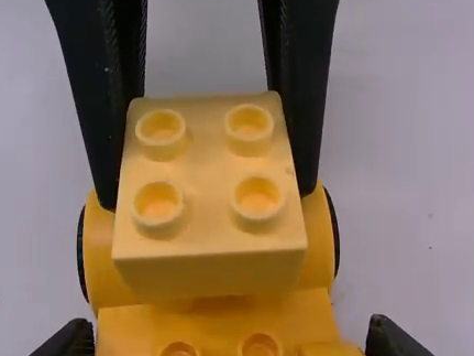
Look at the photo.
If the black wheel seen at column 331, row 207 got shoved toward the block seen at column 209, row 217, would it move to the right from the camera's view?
No.
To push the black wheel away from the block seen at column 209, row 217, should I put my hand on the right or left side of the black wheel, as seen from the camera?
Left.
